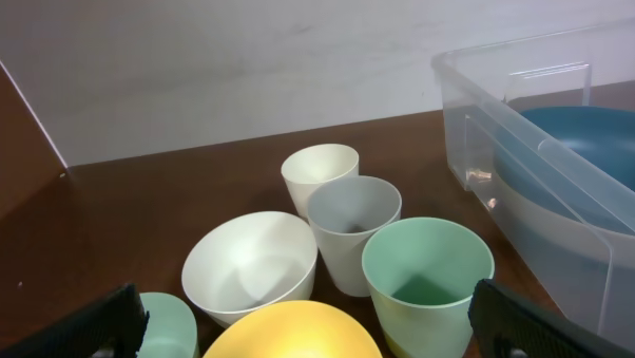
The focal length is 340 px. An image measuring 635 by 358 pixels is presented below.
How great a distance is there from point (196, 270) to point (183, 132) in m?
0.395

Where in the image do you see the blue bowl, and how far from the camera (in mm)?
[583,146], 366 mm

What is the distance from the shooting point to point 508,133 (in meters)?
0.251

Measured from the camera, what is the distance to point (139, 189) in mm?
545

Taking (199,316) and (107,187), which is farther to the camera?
(107,187)

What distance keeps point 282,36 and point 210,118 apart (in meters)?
0.198

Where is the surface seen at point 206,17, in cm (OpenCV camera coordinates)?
(-17.7, -25.7, 53.8)

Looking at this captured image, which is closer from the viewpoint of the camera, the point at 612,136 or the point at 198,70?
the point at 612,136

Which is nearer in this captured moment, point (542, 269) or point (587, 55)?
point (542, 269)

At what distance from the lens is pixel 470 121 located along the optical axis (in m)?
0.326

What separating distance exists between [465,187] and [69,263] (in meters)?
0.482

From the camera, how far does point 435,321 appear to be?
191 mm

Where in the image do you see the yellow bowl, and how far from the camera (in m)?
[288, 336], 0.246 m

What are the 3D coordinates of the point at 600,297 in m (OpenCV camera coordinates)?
(0.162, 0.068, 0.197)

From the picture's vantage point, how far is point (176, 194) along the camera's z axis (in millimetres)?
509

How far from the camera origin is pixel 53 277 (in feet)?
1.291

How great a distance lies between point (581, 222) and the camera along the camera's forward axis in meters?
0.195

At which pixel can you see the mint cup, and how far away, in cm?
[426, 278], 26.3 cm

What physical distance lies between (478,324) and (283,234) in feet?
0.903

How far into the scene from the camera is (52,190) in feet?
1.979
